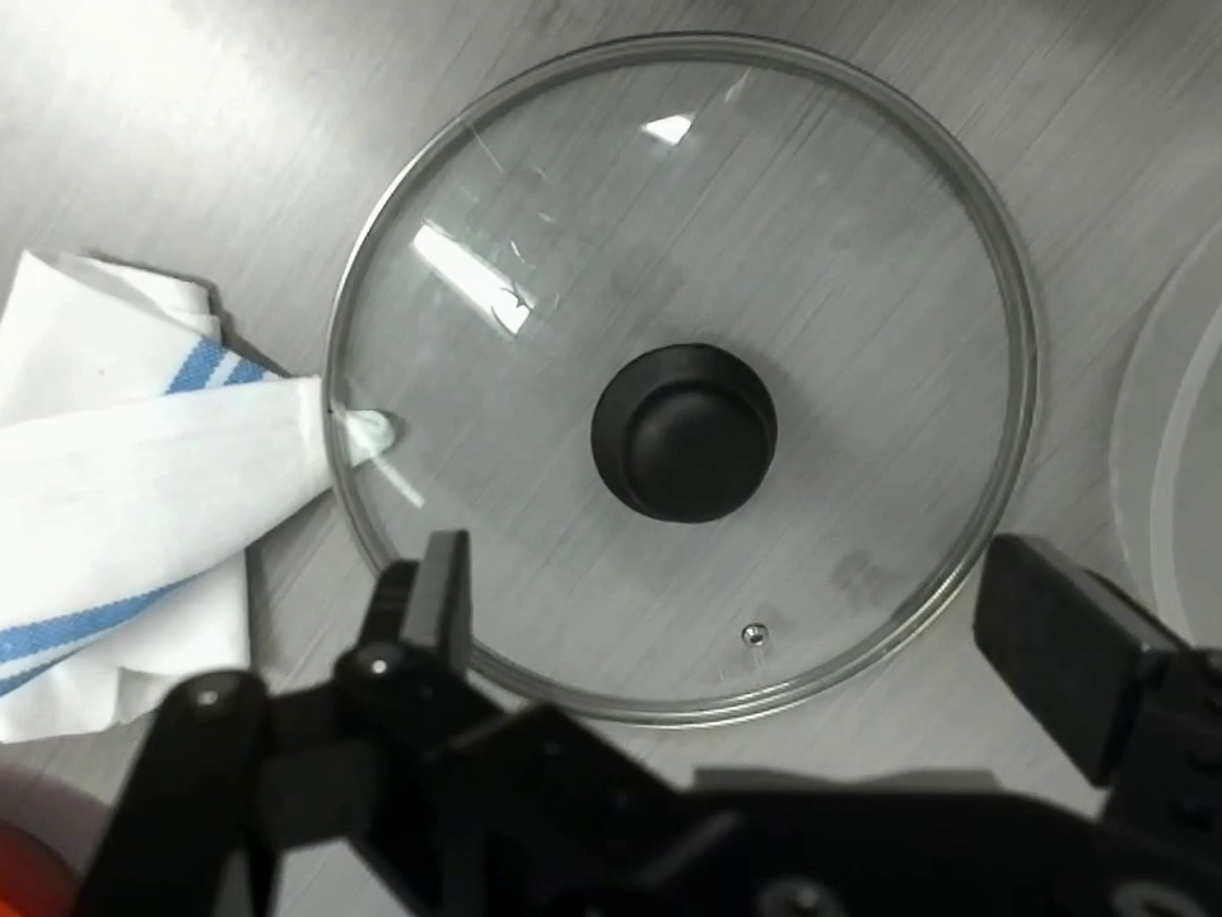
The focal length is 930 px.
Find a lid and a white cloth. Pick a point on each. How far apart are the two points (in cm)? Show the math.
Lid: pixel (723, 454), depth ≈ 27.8 cm
White cloth: pixel (10, 501), depth ≈ 29.7 cm
Difference across the image ≈ 22.4 cm
Depth difference = 29.7 - 27.8 = 1.9 cm
Distance = √(difference across the image² + depth difference²) = √(22.4² + 1.9²) = 22.5 cm
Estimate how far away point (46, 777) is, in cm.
38.6
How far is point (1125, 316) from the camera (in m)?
0.316
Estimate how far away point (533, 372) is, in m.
0.329
